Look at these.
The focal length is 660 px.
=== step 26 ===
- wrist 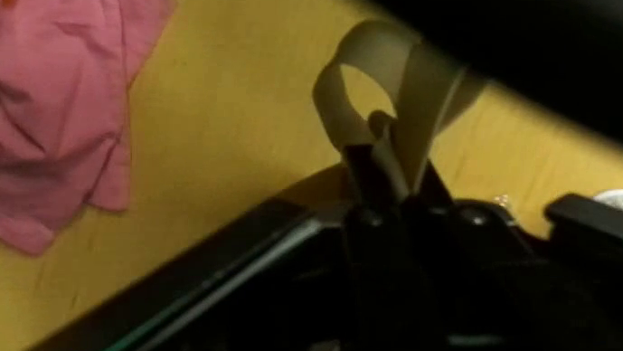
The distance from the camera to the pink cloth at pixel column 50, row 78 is 418 mm.
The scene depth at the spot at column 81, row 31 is 432 mm.
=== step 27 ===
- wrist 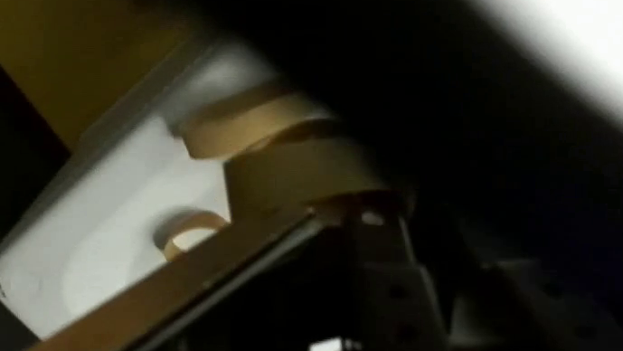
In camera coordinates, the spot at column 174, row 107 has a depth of 272 mm.
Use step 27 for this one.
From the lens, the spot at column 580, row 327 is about 94 mm away.
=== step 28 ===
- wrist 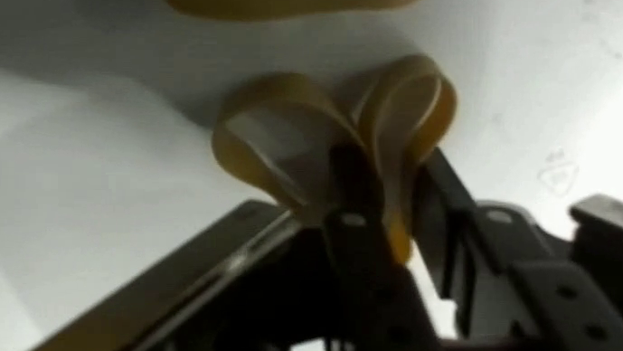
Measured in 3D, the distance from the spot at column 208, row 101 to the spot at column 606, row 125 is 100 mm.
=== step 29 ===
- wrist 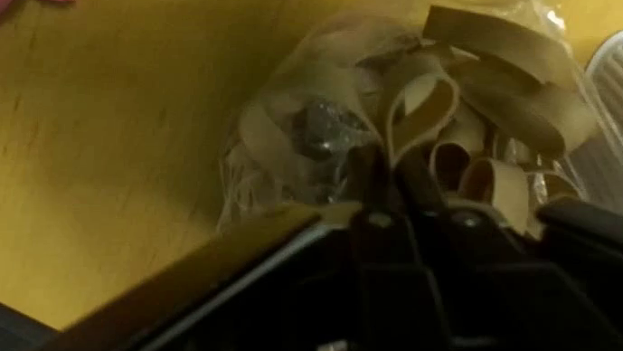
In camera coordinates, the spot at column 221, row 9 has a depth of 383 mm.
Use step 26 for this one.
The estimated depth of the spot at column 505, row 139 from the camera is 433 mm.
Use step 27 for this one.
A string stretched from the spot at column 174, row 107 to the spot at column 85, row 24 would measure 184 mm.
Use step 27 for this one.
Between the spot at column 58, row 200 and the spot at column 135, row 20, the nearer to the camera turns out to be the spot at column 58, row 200.
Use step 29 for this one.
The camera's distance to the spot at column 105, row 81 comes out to 414 mm.
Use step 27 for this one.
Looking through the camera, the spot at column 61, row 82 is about 431 mm away.
